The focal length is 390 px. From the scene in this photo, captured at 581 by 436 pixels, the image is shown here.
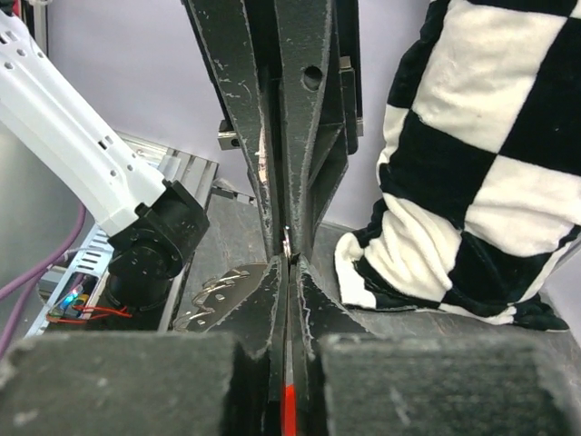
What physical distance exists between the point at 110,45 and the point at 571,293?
0.93 meters

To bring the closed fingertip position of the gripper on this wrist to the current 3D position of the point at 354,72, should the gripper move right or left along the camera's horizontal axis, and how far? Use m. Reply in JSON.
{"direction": "right", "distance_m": 0.029}

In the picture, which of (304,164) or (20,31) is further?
(20,31)

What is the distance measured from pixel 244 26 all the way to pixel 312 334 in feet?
0.40

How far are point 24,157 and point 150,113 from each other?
19.6 centimetres

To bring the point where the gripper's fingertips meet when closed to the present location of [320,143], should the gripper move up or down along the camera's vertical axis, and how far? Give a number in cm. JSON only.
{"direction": "up", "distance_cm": 5.2}

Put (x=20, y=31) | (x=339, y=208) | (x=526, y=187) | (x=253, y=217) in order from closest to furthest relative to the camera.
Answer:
(x=20, y=31) < (x=526, y=187) < (x=253, y=217) < (x=339, y=208)

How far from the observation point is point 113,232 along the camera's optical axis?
0.36 meters

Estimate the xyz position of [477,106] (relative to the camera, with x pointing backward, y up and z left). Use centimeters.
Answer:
(-44.3, 12.7, -21.2)

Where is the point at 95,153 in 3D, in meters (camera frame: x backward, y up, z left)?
(-0.338, 0.055, 0.168)

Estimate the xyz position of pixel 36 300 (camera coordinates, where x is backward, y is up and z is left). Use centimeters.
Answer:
(-41.1, -8.6, 26.6)

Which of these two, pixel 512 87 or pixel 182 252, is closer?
pixel 182 252

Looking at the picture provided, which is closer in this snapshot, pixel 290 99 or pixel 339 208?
pixel 290 99

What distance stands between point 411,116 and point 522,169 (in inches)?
6.13

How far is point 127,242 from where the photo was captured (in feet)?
1.18

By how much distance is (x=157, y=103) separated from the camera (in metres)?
0.64

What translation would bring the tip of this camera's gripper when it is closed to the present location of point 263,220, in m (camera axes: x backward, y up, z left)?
(-0.010, 0.016, 0.011)

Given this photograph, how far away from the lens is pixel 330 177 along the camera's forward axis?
0.20 metres

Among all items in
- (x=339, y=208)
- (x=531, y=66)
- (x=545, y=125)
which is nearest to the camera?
(x=531, y=66)

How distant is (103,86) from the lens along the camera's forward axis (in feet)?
2.04

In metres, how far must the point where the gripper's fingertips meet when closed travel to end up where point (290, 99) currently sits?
0.06

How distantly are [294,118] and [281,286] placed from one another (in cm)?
7.4

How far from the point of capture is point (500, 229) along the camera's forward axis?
51.2 cm

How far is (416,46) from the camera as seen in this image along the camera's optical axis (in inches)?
19.74

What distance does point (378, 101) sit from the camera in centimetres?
61.7

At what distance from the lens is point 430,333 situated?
58.4cm

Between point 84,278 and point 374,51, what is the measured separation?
0.49 metres
